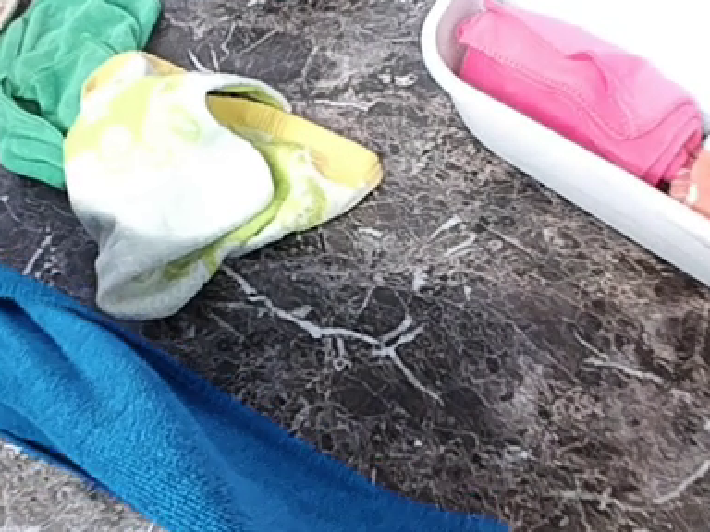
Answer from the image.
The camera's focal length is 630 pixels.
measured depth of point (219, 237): 15.6 inches.
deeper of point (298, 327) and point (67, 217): Point (67, 217).
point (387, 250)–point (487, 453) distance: 5.6 inches.
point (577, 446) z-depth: 13.0 inches.
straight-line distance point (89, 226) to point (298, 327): 6.7 inches.
